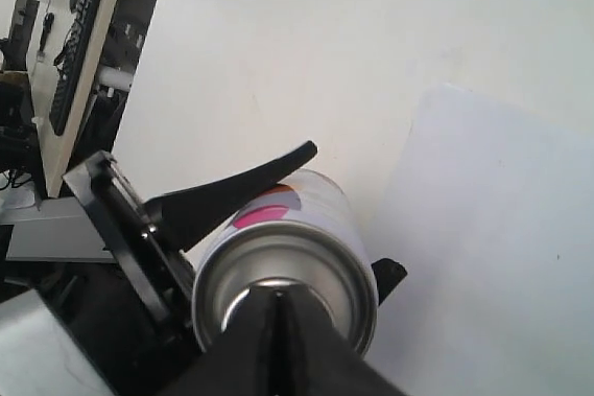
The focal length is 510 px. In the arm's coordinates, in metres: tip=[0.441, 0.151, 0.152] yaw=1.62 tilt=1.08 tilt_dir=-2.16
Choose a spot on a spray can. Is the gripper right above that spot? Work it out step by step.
Spray can: at (299, 242)
Going straight down, the gripper lands at: (372, 347)
Error right in the image ≈ -0.007 m
Error up in the image ≈ 0.027 m
Image right, in the arm's axes = (cos(yaw), sin(yaw)) = (cos(1.62), sin(1.62)) = (-0.049, 0.999)
Image up, in the arm's axes = (-sin(yaw), cos(yaw)) = (-0.999, -0.049)
Move = error right * image right + error up * image up = -0.007 * (-0.049, 0.999) + 0.027 * (-0.999, -0.049) = (-0.027, -0.008) m
New position = tip + move = (0.441, 0.151) + (-0.027, -0.008) = (0.414, 0.143) m
Length of the move = sqrt((-0.027)^2 + (-0.008)^2) = 0.028 m
Lined up (within 0.02 m)? 0.028 >= 0.02, so no
